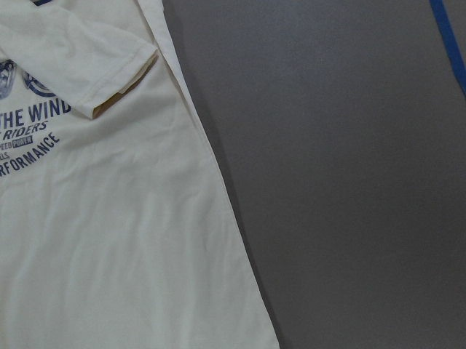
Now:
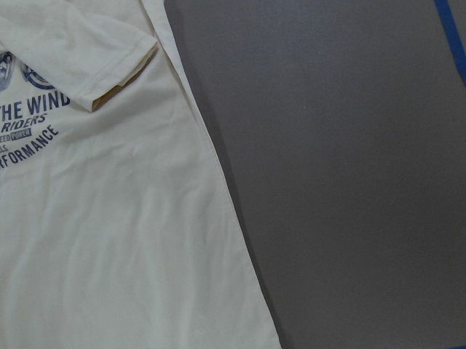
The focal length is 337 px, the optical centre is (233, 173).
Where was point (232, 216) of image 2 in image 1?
[232, 222]
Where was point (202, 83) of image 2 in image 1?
[202, 90]
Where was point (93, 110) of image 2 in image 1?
[94, 117]
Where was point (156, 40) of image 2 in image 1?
[156, 48]
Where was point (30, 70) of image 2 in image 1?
[31, 78]
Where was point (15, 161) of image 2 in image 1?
[17, 168]
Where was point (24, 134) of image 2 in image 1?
[25, 141]
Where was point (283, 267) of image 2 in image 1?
[283, 273]
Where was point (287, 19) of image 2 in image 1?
[286, 26]
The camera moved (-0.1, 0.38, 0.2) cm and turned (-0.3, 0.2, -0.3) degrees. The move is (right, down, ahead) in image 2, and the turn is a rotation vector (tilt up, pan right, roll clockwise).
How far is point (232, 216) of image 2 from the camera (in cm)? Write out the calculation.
In image 1: (232, 222)
Lens distortion: small
Corrected for the turn = (232, 222) rotated by (0.3, -0.2, 0.3) degrees = (231, 220)
Disparity in y = 220 - 216 = 4 px, too small to triangulate
Estimated depth ≈ 26.9 cm
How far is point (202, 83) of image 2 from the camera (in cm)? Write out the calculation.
In image 1: (202, 90)
Lens distortion: small
Corrected for the turn = (202, 90) rotated by (0.3, -0.2, 0.3) degrees = (201, 88)
Disparity in y = 88 - 83 = 5 px, too small to triangulate
Estimated depth ≈ 28.7 cm
